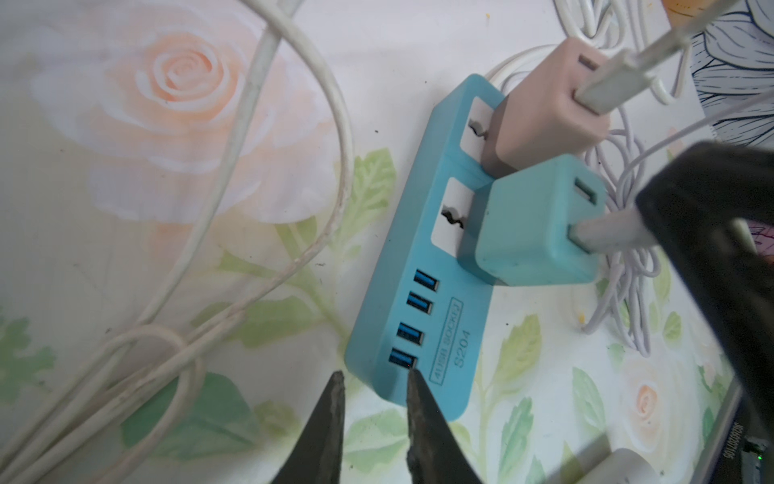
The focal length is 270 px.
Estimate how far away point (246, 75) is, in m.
0.13
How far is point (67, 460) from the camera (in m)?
0.09
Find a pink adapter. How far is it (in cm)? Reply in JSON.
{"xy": [545, 121], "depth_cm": 10.3}
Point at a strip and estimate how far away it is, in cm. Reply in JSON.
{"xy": [414, 260], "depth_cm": 11.6}
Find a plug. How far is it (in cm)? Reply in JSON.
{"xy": [603, 232], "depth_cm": 8.3}
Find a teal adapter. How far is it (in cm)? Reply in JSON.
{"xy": [532, 234], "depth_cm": 8.9}
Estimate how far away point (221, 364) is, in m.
0.11
